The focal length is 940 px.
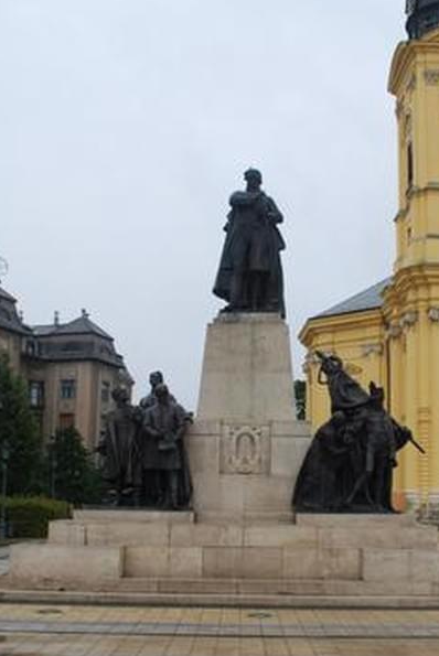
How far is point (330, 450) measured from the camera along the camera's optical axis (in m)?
17.1

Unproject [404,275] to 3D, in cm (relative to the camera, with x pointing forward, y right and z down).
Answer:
(5393, 1070, -306)

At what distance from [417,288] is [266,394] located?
37334 mm

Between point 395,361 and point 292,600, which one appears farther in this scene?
point 395,361

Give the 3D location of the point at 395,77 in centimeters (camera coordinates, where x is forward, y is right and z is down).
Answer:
(6118, 1148, -1631)

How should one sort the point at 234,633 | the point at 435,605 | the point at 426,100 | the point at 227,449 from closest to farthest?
the point at 234,633 → the point at 435,605 → the point at 227,449 → the point at 426,100

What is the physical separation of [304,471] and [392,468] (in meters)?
1.81

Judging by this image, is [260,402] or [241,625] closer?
[241,625]

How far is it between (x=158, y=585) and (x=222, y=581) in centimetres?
106

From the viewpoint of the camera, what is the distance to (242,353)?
59.5ft

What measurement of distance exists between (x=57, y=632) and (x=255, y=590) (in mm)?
4217

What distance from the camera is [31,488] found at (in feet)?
167

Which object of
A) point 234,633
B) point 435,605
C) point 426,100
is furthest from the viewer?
point 426,100

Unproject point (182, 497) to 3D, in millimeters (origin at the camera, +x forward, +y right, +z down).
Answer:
(16960, -668, 3083)

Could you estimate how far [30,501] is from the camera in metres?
38.7

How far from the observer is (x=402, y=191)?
200 ft

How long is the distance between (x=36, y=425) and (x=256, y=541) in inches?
1554

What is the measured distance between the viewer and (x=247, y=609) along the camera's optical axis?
573 inches

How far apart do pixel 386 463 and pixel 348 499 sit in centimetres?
110

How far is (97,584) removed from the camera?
15.6 m

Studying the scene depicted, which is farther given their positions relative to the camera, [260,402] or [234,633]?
[260,402]

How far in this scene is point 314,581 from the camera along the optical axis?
15.6m

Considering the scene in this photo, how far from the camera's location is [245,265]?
18877 mm
